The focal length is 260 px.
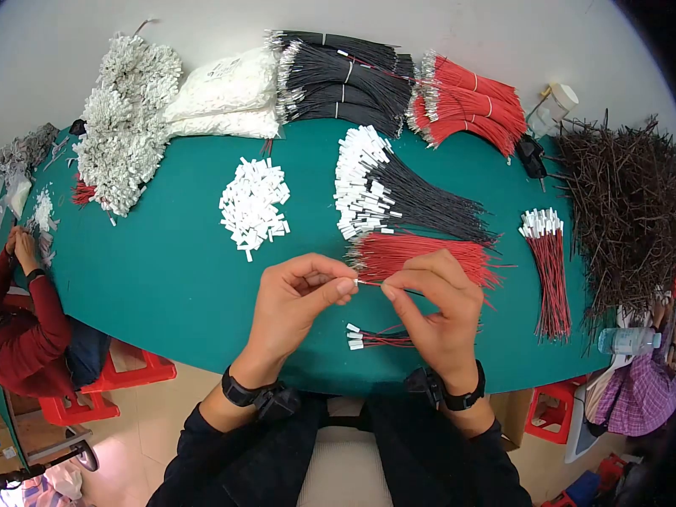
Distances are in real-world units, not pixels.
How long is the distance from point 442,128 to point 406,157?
9.5 centimetres

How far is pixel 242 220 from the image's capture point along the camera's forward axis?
39.5 cm

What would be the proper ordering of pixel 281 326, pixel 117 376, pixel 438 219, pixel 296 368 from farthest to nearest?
pixel 117 376, pixel 438 219, pixel 296 368, pixel 281 326

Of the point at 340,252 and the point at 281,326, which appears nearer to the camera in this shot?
the point at 281,326

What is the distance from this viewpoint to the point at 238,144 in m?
0.425

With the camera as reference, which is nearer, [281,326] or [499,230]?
[281,326]

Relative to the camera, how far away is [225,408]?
259 mm

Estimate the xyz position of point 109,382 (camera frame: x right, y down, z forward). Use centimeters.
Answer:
(-88.1, 51.6, 62.5)

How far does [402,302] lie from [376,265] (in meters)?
0.162

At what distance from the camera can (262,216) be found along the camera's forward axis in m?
0.398

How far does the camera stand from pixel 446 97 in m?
0.356

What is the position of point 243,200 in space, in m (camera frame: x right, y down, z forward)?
(-0.154, -0.088, 0.401)

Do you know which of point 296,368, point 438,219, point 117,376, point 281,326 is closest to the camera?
point 281,326

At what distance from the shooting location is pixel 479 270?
15.46 inches

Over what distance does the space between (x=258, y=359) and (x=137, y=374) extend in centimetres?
106.0

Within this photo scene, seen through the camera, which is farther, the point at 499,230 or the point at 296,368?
the point at 499,230

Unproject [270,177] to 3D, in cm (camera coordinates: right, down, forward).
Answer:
(-11.0, -12.7, 41.1)

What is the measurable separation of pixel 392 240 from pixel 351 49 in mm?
351

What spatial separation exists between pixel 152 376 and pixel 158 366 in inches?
2.94

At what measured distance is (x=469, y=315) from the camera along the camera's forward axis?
19.2cm

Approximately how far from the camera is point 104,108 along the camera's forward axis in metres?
0.266

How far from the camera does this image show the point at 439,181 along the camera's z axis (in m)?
0.420

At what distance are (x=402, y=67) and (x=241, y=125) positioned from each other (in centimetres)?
31.6
